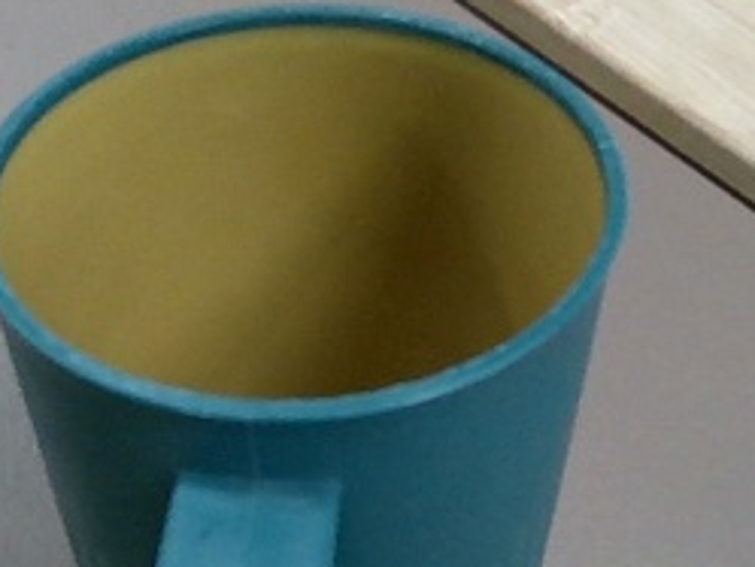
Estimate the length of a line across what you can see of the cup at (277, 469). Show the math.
Actual size ≈ 7.2 cm
Opposite edges: (70, 538), (582, 368)
Size in the image = √((582 − 70)² + (538 − 368)²) = 539 px
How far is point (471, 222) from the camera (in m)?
0.19
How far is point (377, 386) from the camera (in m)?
0.21
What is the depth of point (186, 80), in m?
0.18
